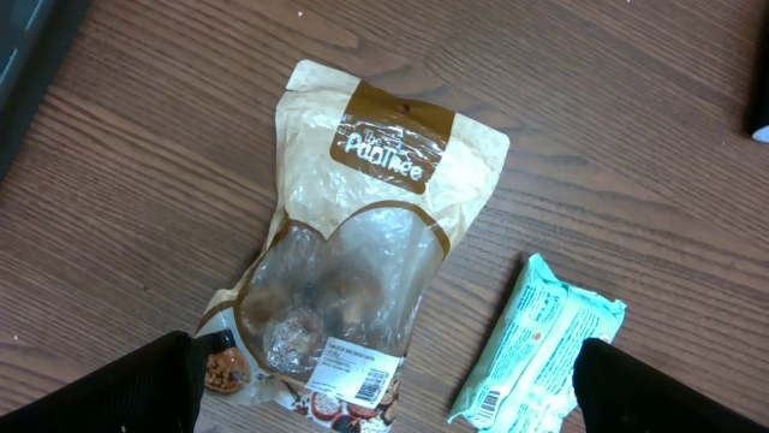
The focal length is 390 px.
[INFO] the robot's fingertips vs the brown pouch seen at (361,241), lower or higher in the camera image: lower
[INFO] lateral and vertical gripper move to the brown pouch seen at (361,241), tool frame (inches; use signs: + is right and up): (-0.6, -1.9)
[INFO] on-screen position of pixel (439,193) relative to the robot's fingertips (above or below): above
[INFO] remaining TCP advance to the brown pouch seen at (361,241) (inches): 5.6
